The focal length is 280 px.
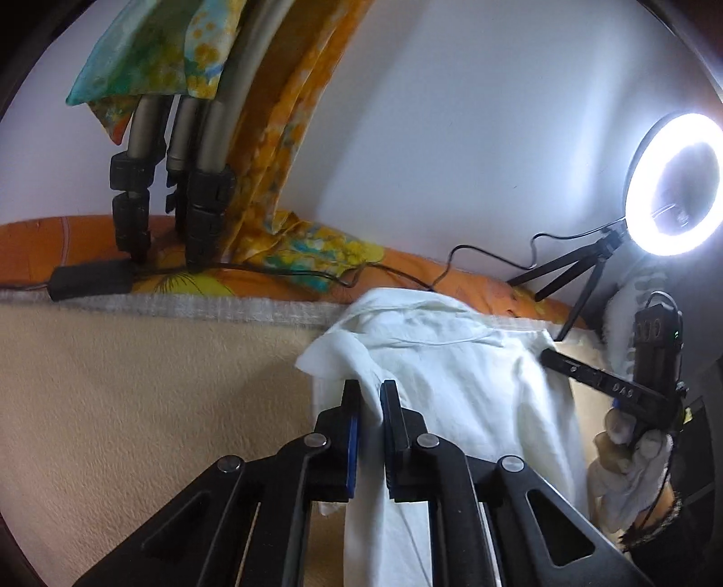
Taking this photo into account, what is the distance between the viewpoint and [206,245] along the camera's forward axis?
0.143 meters

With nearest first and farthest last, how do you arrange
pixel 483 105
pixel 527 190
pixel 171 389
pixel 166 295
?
pixel 171 389 → pixel 166 295 → pixel 483 105 → pixel 527 190

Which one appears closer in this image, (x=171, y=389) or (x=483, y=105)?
(x=171, y=389)

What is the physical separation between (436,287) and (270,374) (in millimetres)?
193

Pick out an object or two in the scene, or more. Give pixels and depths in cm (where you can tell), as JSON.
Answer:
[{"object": "lit ring light", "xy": [678, 185]}, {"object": "beige blanket", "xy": [135, 406], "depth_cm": 9.0}, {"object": "white collared shirt", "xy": [452, 384], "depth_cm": 16.6}]

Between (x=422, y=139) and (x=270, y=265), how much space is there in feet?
0.488

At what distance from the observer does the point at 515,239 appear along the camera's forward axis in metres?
0.308

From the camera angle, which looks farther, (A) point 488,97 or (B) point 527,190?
(B) point 527,190

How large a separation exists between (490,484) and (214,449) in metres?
0.110

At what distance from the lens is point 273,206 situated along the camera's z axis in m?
0.159

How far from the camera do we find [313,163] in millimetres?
179

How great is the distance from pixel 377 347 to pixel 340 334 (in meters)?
0.026

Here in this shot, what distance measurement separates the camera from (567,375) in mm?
194

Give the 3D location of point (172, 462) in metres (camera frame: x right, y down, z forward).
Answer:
(-0.083, 0.065, 0.086)

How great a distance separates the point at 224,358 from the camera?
13.0 centimetres

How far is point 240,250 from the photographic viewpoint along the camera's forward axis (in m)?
0.171

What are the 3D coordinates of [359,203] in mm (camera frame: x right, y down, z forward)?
(-4, -91, 223)

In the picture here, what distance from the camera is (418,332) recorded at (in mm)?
187
